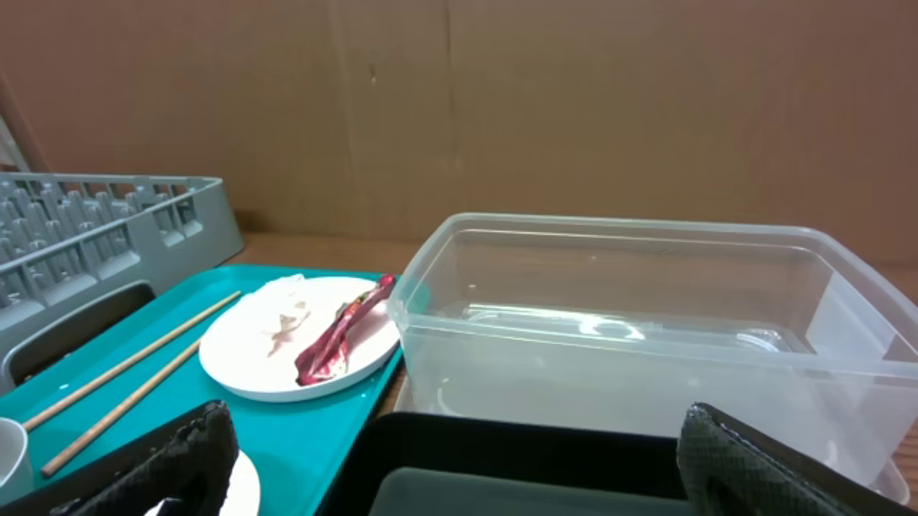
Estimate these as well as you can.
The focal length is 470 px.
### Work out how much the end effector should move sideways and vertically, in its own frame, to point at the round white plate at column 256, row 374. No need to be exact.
17 cm to the left, 19 cm down

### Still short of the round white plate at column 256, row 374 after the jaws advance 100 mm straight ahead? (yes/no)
Yes

